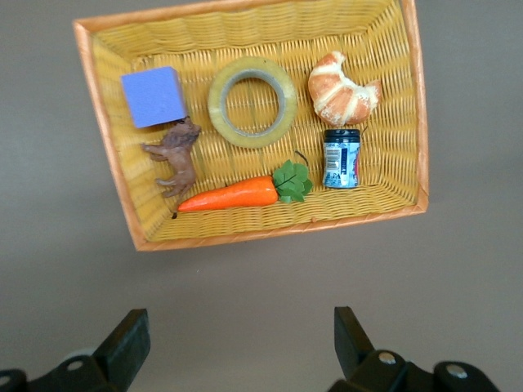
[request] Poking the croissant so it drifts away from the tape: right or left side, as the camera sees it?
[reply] Left.
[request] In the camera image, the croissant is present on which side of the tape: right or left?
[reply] Right.
